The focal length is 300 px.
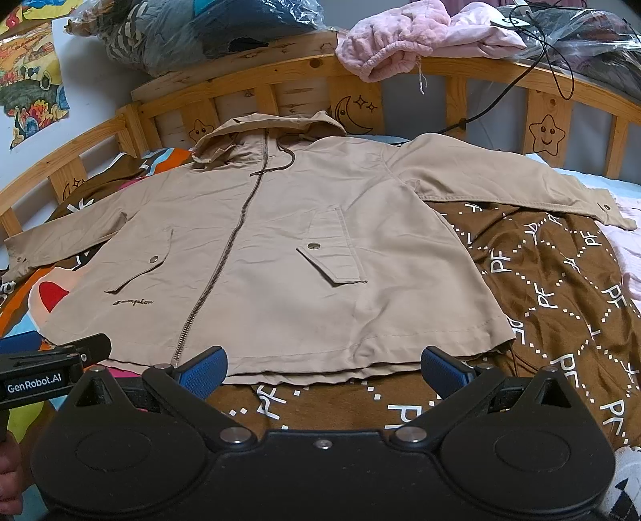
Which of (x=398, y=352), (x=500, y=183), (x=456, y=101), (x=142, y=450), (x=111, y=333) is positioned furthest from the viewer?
(x=456, y=101)

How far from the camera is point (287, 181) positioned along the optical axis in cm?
50.3

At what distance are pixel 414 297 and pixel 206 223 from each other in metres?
0.346

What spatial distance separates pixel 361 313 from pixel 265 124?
49.6 cm

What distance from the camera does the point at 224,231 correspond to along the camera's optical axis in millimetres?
425

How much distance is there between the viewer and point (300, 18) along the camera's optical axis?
18.72 inches

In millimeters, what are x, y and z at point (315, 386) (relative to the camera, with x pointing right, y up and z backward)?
(-6, -87, -222)

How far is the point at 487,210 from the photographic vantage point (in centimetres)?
34.5

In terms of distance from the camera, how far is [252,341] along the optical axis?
26.4 centimetres

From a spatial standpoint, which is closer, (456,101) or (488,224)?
(488,224)

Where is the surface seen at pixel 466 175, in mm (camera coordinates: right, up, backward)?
(222, 153, -409)

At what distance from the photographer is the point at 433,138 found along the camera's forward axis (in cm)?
48.1

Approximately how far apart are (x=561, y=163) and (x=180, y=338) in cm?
81.9

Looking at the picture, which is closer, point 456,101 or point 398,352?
point 398,352

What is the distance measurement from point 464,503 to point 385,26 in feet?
2.181

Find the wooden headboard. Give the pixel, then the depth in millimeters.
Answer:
(280, 76), 593 millimeters

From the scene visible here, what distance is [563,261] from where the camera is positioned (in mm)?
259

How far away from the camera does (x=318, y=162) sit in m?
0.529
